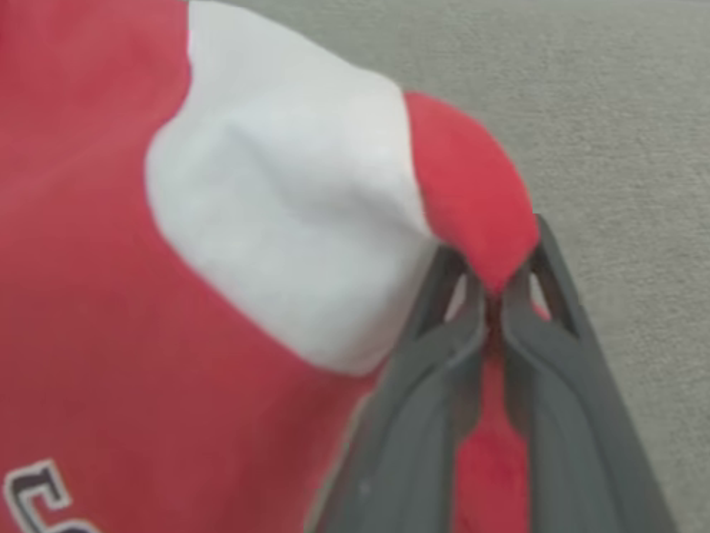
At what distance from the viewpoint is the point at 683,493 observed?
216mm

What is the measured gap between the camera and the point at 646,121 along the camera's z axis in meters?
0.286

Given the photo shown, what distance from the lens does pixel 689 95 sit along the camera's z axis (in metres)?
0.302

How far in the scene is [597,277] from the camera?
24.2 centimetres

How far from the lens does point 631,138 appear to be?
0.279 metres

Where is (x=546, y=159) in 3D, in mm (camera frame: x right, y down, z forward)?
(73, -41, 263)

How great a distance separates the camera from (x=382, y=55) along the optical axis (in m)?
0.275

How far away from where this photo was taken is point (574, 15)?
12.47 inches

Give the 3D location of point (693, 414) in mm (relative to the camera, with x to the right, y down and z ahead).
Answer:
(112, 50, 228)

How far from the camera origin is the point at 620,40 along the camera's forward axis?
314 millimetres

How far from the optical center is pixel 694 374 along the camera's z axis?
0.234m
